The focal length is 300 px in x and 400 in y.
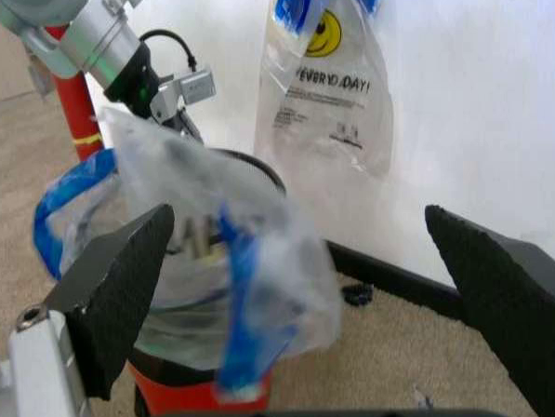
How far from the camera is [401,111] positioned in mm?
468

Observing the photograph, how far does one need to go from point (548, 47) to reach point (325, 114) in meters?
0.290

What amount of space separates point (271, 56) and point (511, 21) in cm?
31.7

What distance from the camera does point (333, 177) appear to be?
57.5cm

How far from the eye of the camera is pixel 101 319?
72 mm

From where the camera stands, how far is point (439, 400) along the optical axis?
0.460 metres

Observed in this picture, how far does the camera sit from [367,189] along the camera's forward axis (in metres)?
0.547

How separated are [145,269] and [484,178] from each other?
19.28 inches

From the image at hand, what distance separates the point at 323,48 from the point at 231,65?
0.201m

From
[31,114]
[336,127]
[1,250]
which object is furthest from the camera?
[31,114]

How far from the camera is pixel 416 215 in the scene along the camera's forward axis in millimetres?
518

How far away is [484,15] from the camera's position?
0.376 metres

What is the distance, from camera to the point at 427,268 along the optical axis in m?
0.544

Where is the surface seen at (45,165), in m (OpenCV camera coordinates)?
(-0.872, -0.122, 1.088)

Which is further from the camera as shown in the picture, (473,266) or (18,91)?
(18,91)

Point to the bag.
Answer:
[204, 224]

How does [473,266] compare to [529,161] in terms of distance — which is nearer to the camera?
[473,266]

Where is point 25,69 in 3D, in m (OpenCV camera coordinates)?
(-1.482, -0.613, 1.700)
